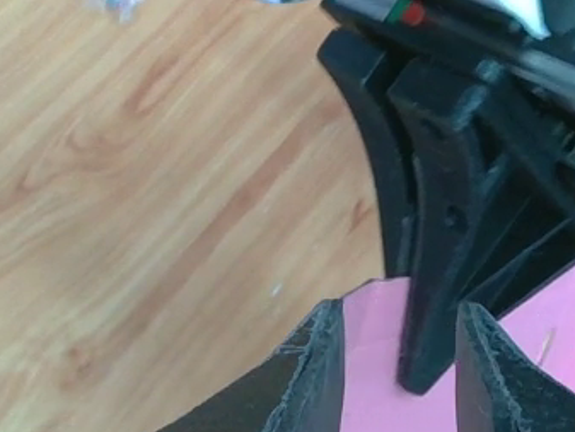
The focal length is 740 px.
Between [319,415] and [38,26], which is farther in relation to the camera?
[38,26]

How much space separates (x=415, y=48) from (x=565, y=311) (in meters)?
0.177

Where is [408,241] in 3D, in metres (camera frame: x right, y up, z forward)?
(0.036, -0.008, 0.213)

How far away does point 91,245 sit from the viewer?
481 mm

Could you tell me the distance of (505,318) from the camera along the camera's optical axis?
0.259 m

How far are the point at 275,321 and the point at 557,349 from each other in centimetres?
20.7

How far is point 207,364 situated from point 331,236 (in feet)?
0.368

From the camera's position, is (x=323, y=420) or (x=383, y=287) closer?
(x=323, y=420)

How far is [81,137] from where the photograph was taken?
498mm

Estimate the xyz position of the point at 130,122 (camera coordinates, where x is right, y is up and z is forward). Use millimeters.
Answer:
(-99, 61, 502)

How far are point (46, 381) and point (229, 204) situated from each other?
0.151 metres

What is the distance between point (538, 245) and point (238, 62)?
13.16 inches

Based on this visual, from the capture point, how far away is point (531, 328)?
286 millimetres

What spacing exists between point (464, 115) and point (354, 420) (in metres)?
0.117

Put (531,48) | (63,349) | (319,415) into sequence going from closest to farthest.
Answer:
1. (319,415)
2. (531,48)
3. (63,349)

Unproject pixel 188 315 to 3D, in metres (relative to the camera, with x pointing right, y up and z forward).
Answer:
(-0.059, -0.062, 0.472)

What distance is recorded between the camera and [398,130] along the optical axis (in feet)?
0.620

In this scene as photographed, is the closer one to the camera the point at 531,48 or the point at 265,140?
the point at 531,48

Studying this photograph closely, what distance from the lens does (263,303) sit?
1.557ft

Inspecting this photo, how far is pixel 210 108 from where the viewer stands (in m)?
0.506

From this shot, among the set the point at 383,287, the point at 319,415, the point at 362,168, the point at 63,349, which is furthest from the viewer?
the point at 362,168

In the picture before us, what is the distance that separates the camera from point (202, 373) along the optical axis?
463 mm

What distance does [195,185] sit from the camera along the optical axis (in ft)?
1.616
